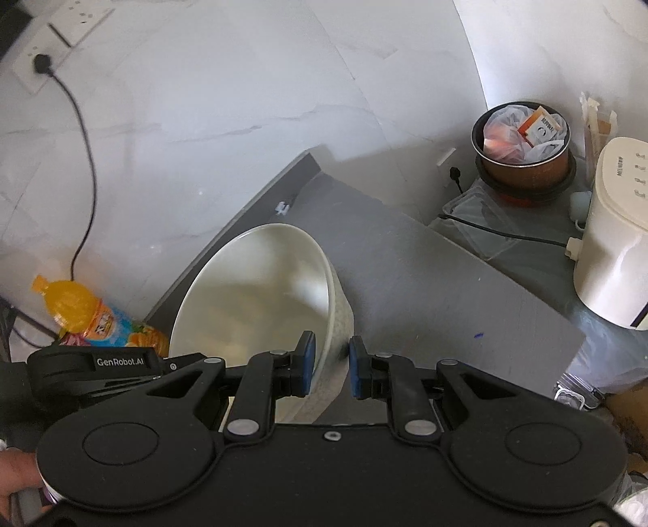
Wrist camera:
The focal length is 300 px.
> what depth is the point at (201, 162) at
Roughly is fine. Write numbers in words.
four hundred twenty-two millimetres
> Please compute the straight-line distance between the point at (201, 162) and the point at (395, 305). Roughly is fine. Write numbers in words.
three hundred sixty-two millimetres
> What's the front-to-back distance from the point at (286, 375) to the point at (439, 356), relative to the camera? Roughly is fine. Write numbers in words.
one hundred sixty-seven millimetres
> Is it the case that the point at (82, 304) lies farther from the camera than the point at (115, 71)?
yes
> Length of the straight line joining the point at (82, 304) and the point at (337, 234)? Roughly is fine. Write numbers in words.
four hundred twelve millimetres
